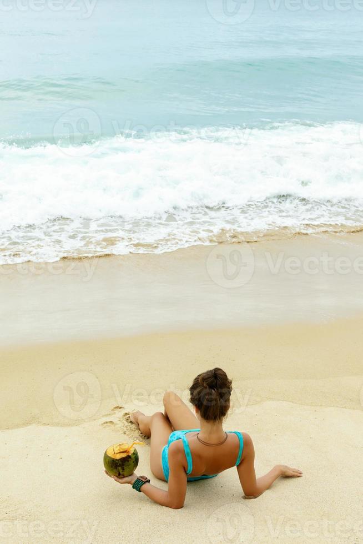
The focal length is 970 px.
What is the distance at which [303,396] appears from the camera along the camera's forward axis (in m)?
8.04

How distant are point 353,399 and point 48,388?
254cm

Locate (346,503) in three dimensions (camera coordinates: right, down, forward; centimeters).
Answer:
(94, 132, 552)

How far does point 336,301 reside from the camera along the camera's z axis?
11.2m

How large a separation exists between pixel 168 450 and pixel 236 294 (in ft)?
19.3

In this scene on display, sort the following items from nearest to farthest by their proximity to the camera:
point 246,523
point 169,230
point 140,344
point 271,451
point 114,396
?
1. point 246,523
2. point 271,451
3. point 114,396
4. point 140,344
5. point 169,230

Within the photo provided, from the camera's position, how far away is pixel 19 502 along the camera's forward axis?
5477 millimetres

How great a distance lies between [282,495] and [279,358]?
347 centimetres

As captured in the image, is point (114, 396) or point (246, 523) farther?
point (114, 396)

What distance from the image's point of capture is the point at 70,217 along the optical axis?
15.7m

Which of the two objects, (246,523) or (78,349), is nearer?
(246,523)

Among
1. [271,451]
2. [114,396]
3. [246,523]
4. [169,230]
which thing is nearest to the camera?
[246,523]

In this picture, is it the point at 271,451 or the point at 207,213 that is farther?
the point at 207,213

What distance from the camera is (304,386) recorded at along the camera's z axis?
27.3ft

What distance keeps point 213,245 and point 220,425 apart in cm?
870

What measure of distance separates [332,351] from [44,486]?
14.2 ft

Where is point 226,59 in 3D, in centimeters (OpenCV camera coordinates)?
(190, -907, 4134)

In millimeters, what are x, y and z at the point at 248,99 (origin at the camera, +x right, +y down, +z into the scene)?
(2187, -5636, 31719)

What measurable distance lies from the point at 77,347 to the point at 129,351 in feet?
1.69

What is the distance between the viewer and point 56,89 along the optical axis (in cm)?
3153

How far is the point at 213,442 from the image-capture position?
5.41 metres

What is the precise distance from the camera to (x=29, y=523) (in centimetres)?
517

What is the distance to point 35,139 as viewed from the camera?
74.6 feet
